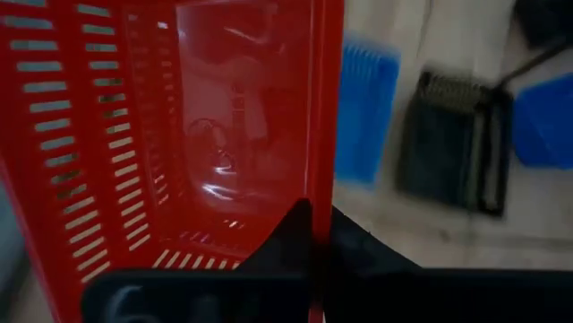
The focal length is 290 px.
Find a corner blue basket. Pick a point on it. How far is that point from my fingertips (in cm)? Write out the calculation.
Where the fingertips would meet: at (315, 215), depth ~ 11.0 cm
Corner blue basket: at (543, 102), depth ~ 38.7 cm
Ahead = object depth - fingertip depth = 38.7 - 11.0 = 27.7 cm
Right of the fingertips ~ 33.5 cm
Down from the fingertips ~ -10.2 cm
Distance = sqrt(ahead**2 + right**2 + down**2) = sqrt(27.7**2 + 33.5**2 + (-10.2)**2) = 44.6 cm
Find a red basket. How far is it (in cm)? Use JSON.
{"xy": [167, 113], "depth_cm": 19.1}
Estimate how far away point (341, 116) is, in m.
0.360
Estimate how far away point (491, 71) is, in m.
0.453
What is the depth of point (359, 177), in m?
0.299
